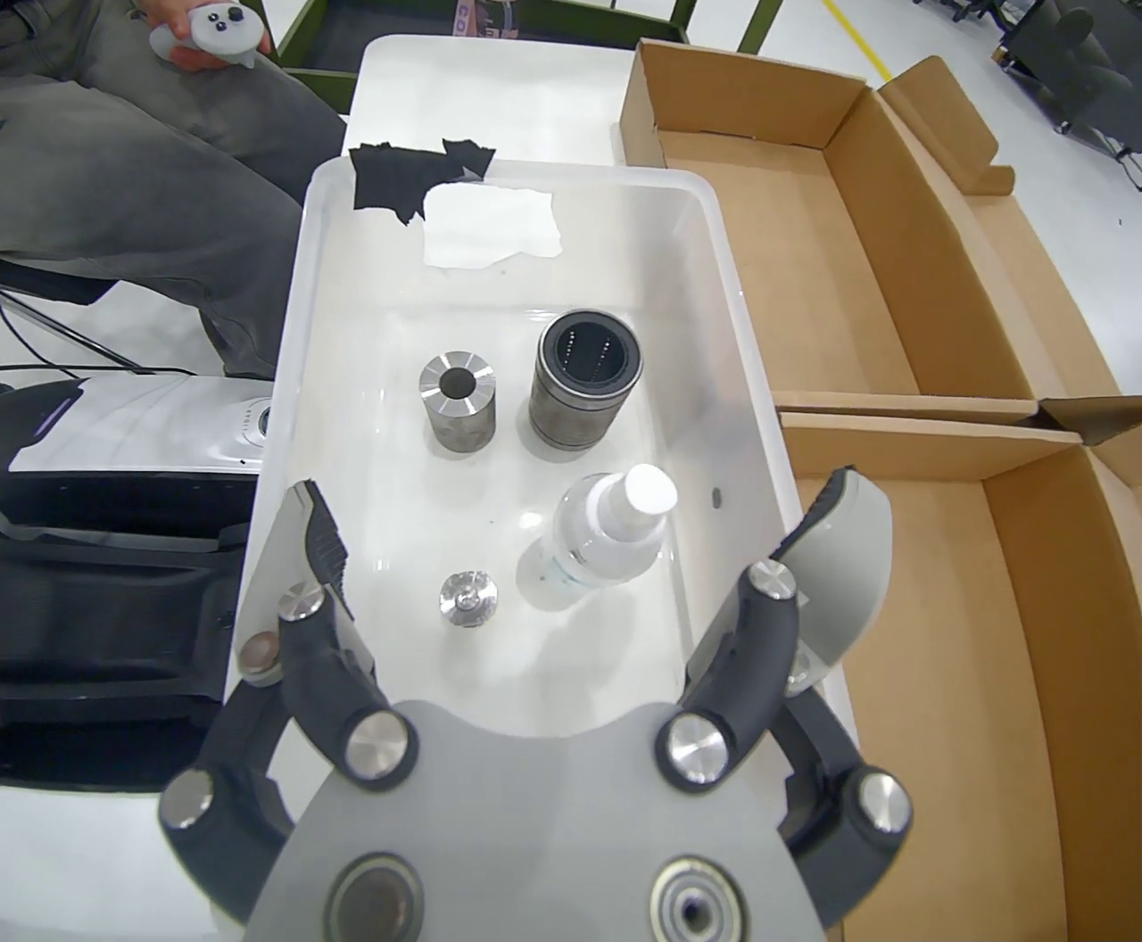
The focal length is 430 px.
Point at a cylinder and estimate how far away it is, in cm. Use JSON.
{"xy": [589, 361], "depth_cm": 23.0}
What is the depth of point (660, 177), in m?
0.215
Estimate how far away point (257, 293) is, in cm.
44.8
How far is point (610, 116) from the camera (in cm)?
38.3
